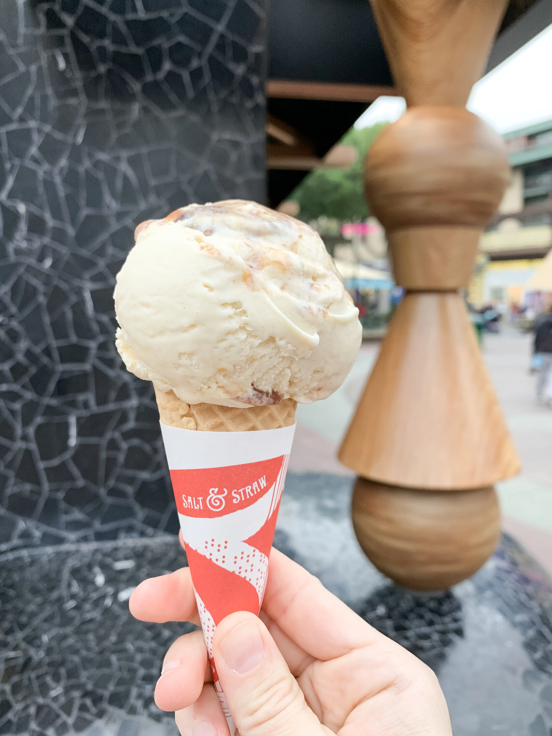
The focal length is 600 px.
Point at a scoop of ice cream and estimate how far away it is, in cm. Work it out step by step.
Pixel: (234, 308)
Opposite edges: (117, 277), (360, 341)
Apparent size = √((360 - 117)² + (341 - 277)²) = 251 px
Actual size ≈ 8.1 cm
Depth = focal length · actual size / apparent size = 600 · 8.1 / 251 = 19.4 cm
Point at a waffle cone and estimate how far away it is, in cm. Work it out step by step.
Pixel: (223, 415)
Opposite edges: (159, 412), (293, 419)
Apparent size = √((293 - 159)² + (419 - 412)²) = 134 px
Actual size ≈ 4.7 cm
Depth = focal length · actual size / apparent size = 600 · 4.7 / 134 = 21.0 cm
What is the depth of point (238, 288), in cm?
18.6
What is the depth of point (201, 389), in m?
0.20
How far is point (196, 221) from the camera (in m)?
0.20
